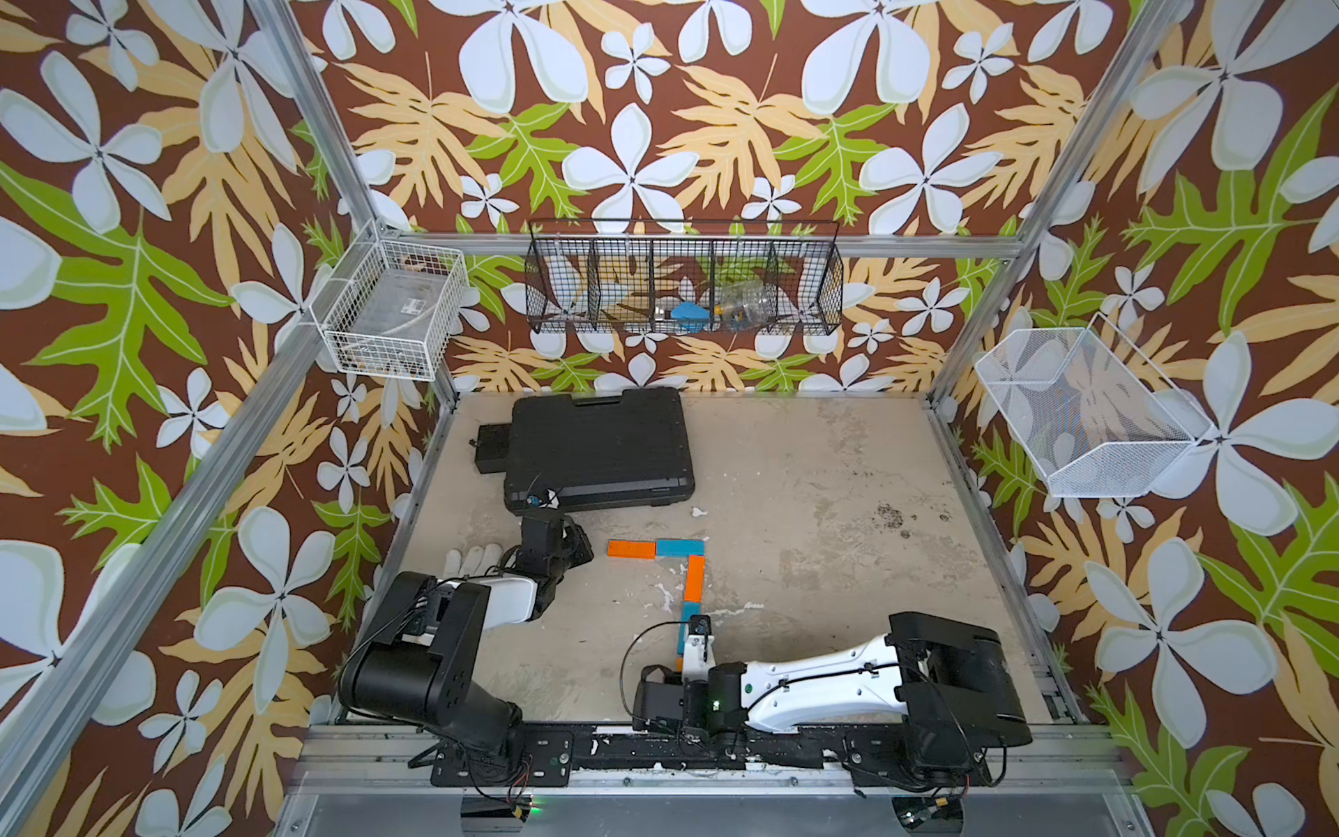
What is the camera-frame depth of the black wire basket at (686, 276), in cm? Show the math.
Physical span ≈ 21.4 cm
Edges: (686, 220), (686, 333)
Span in pixels = 333 - 220 = 113 px
Focal length ≈ 510 px
Distance = focal length · physical span / span in pixels = 510 · 21.4 / 113 = 96.6 cm
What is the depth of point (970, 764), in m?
0.75
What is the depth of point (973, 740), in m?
0.45
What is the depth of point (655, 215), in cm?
92.9
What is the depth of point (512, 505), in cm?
97.7
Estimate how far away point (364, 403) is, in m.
0.94
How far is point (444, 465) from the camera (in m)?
1.11
